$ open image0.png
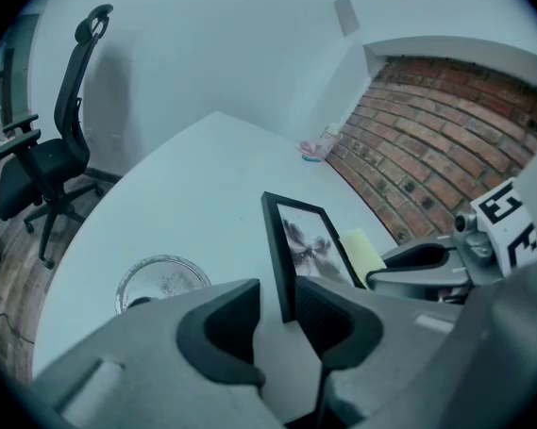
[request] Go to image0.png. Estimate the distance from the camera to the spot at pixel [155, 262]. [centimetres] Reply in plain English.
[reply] The depth is 9 centimeters.
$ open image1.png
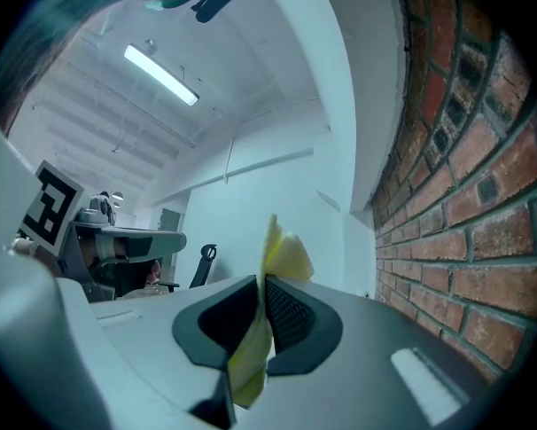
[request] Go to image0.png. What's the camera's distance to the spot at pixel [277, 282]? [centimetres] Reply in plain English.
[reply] 12 centimeters or so.
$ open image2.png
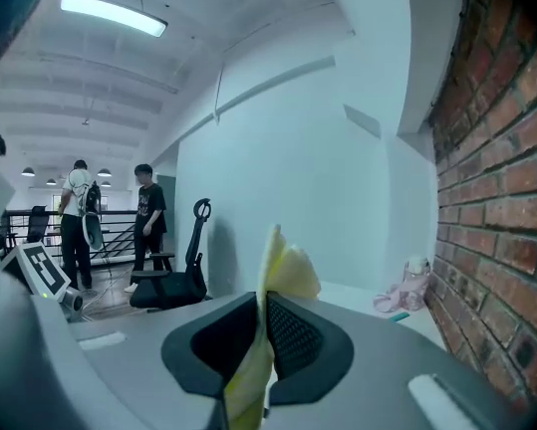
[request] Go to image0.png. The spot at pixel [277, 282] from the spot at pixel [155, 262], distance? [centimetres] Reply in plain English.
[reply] I get 10 centimeters.
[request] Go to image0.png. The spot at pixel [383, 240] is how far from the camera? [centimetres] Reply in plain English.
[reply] Around 30 centimeters.
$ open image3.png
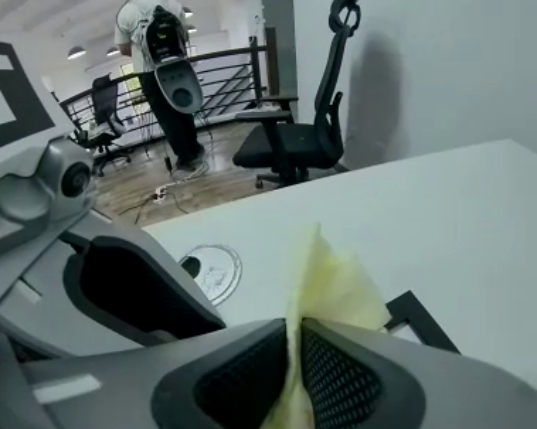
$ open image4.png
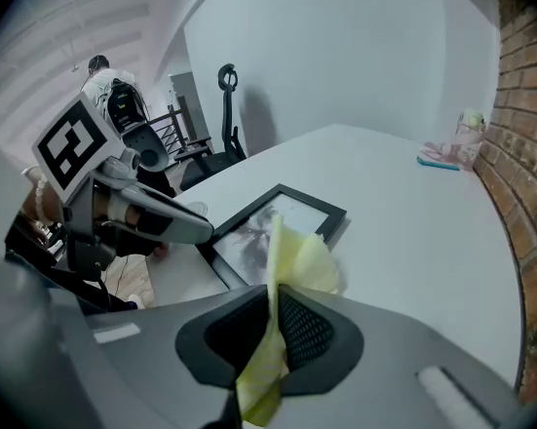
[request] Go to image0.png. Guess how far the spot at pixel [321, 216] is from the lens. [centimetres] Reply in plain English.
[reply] About 22 centimeters from the camera.
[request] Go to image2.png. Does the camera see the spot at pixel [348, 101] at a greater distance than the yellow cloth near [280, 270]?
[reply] Yep.
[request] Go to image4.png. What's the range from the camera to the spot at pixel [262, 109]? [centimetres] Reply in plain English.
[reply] Around 102 centimeters.
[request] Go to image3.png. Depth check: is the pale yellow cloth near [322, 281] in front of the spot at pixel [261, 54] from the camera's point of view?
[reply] Yep.
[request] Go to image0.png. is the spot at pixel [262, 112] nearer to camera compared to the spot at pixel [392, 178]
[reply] Nope.
